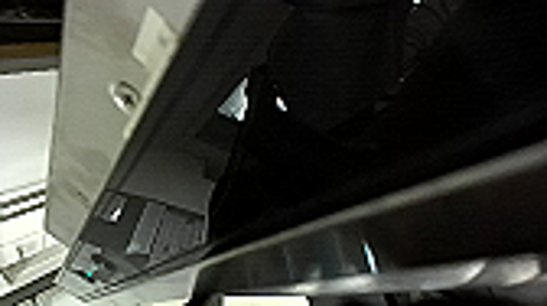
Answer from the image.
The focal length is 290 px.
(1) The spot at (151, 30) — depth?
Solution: 8.6 inches
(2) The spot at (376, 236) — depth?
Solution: 6.0 inches
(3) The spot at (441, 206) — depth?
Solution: 5.0 inches
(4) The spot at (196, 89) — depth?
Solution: 8.1 inches
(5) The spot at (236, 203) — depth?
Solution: 9.6 inches
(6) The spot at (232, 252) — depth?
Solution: 9.9 inches
